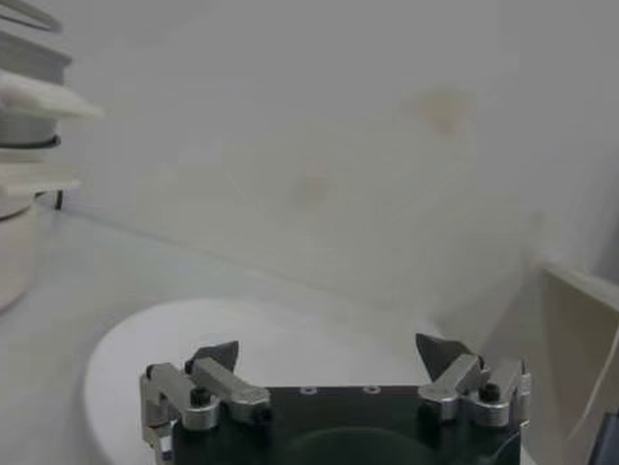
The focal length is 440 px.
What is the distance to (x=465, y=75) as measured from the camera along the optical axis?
660 millimetres

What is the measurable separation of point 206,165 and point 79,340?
35.5 centimetres

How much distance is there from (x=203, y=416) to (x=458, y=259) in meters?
0.638

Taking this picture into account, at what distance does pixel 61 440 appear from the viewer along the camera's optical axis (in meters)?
0.268

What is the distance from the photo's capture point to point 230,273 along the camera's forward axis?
64.0cm

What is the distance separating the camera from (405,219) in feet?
2.291

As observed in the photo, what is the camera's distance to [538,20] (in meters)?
0.650

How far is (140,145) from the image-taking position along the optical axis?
0.659 meters

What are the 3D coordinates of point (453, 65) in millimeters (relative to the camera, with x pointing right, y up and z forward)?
(214, 247, 657)

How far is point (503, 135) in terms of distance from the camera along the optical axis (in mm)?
680

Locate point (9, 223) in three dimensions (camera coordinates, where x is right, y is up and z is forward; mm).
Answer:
(-238, 7, 346)

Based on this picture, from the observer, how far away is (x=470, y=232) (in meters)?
0.707

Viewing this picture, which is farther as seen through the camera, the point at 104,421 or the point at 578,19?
the point at 578,19

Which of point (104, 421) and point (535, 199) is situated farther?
point (535, 199)

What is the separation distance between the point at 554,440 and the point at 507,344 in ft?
0.686

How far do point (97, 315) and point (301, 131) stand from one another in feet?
1.273

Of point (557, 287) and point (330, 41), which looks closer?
point (330, 41)
